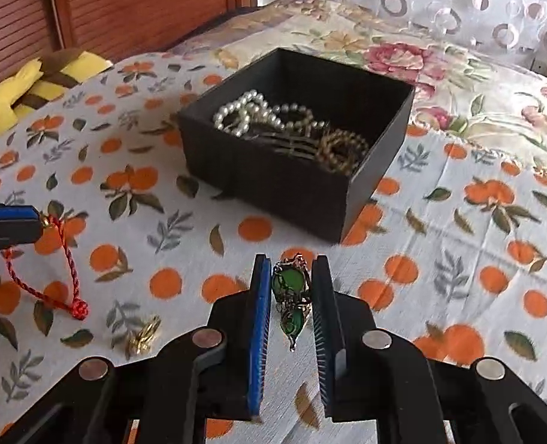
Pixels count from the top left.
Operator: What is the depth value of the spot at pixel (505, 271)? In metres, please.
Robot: 0.206 metres
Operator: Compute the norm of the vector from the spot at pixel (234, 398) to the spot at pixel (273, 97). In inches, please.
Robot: 11.3 inches
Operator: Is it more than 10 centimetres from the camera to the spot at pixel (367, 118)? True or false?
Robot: True
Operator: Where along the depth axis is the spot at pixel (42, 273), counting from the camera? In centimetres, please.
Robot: 21.4 centimetres
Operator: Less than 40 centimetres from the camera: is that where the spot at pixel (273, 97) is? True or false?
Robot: True
